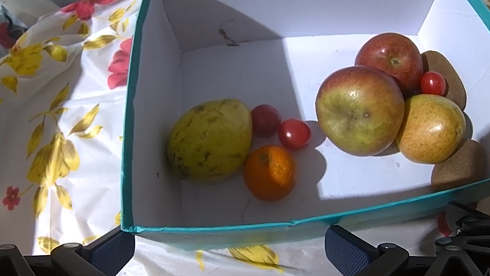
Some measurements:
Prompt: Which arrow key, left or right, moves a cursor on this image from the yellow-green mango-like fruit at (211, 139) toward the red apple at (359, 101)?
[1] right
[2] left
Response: 1

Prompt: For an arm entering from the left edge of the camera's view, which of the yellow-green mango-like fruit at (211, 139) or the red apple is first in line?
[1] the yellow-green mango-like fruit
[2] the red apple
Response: 1

